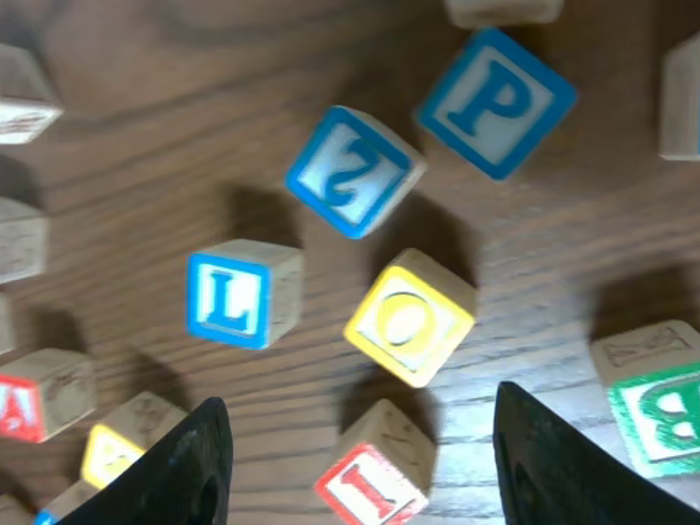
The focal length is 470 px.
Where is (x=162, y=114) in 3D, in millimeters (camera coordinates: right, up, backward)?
(-75, 59, -188)

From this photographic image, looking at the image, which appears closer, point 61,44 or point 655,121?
point 655,121

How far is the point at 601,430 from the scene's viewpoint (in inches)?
6.36

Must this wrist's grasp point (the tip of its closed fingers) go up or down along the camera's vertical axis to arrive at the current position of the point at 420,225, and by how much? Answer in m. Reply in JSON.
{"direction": "up", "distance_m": 0.047}

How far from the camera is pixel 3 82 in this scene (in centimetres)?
18.1

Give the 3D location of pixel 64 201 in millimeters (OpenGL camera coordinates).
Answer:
(-129, 27, -212)

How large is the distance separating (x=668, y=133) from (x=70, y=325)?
9.90 inches

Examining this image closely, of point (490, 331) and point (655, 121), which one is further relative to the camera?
point (490, 331)

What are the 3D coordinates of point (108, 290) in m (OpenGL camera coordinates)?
(-0.110, -0.013, -0.214)

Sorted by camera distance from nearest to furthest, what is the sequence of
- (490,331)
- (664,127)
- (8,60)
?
1. (664,127)
2. (490,331)
3. (8,60)

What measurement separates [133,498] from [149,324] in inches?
6.37

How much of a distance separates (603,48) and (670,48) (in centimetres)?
1.8

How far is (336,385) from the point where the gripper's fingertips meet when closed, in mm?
95

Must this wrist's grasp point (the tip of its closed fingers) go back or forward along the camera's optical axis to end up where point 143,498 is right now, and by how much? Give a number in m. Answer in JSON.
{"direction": "back", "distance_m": 0.034}

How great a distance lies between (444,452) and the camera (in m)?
0.181

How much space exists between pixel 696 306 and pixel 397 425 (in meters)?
0.105

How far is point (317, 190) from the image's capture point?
0.143 m

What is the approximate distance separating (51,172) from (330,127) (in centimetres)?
14.8

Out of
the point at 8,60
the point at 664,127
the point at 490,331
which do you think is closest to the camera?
the point at 664,127

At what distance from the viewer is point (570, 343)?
0.521 feet

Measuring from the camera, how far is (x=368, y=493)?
0.521 feet

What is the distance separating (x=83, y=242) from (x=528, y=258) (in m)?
0.189

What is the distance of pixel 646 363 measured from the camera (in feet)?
0.427

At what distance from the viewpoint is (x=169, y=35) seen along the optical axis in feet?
0.592

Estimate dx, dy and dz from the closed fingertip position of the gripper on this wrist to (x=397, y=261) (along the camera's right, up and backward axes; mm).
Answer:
(15, 35, -50)

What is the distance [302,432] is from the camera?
0.649 ft

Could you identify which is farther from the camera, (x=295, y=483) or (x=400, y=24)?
(x=295, y=483)
